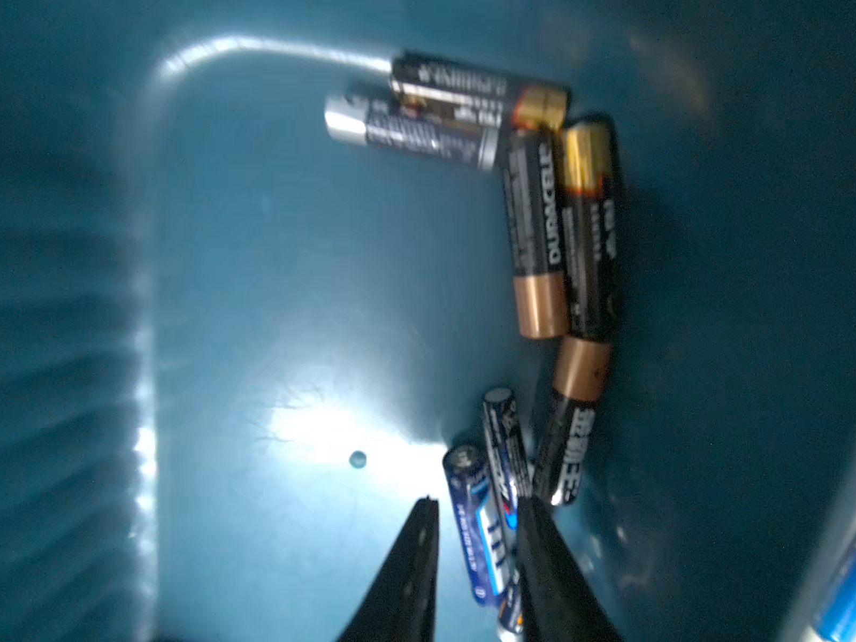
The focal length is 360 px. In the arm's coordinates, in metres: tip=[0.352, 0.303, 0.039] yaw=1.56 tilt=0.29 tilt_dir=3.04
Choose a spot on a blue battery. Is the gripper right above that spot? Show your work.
Blue battery: at (472, 522)
Where the gripper would land: (461, 495)
Gap right in the picture ≈ 0.003 m
Gap up in the picture ≈ -0.008 m
Picture right, in the arm's axes = (cos(yaw), sin(yaw)) = (cos(1.56), sin(1.56)) = (0.011, 1.000)
Picture up, in the arm's axes = (-sin(yaw), cos(yaw)) = (-1.000, 0.011)
Move = gap right * picture right + gap up * picture up = 0.003 * (0.011, 1.000) + (-0.008) * (-1.000, 0.011) = (0.008, 0.003) m
Goal = tip + move = (0.352, 0.303) + (0.008, 0.003) = (0.360, 0.306) m
Length of the move = sqrt(0.008^2 + 0.003^2) = 0.009 m
Lined up (within 0.02 m)? 0.009 < 0.02, so yes
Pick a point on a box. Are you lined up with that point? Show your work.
Box: at (271, 277)
Where the gripper would land: (461, 495)
Gap right in the picture ≈ -0.054 m
Gap up in the picture ≈ 0.058 m
Picture right, in the arm's axes = (cos(yaw), sin(yaw)) = (cos(1.56), sin(1.56)) = (0.011, 1.000)
Picture up, in the arm's axes = (-sin(yaw), cos(yaw)) = (-1.000, 0.011)
Move = gap right * picture right + gap up * picture up = -0.054 * (0.011, 1.000) + 0.058 * (-1.000, 0.011) = (-0.059, -0.053) m
Goal = tip + move = (0.352, 0.303) + (-0.059, -0.053) = (0.293, 0.250) m
Length of the move = sqrt((-0.059)^2 + (-0.053)^2) = 0.079 m
Lined up (within 0.02 m)? 0.079 >= 0.02, so no
